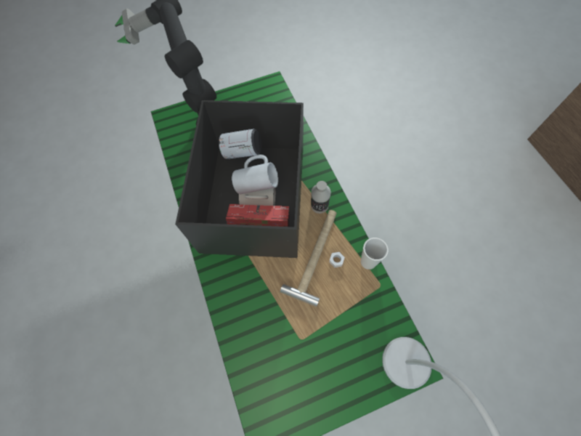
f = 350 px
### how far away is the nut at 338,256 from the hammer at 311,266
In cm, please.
About 9.1cm.

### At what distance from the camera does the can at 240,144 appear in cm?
About 98.3cm.

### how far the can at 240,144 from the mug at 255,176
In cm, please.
About 10.5cm.

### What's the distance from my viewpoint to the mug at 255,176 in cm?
About 96.8cm.

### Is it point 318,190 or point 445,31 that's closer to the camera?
Point 318,190.

